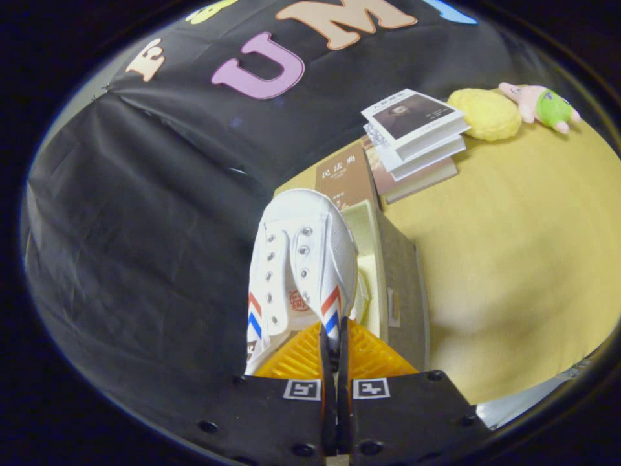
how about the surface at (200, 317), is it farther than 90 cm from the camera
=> No.
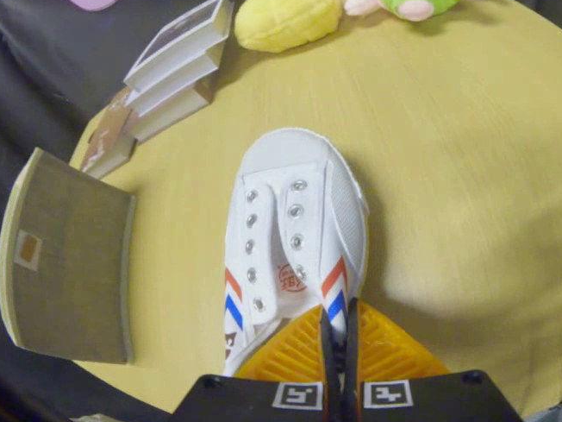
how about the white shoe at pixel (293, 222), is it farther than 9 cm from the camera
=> Yes.
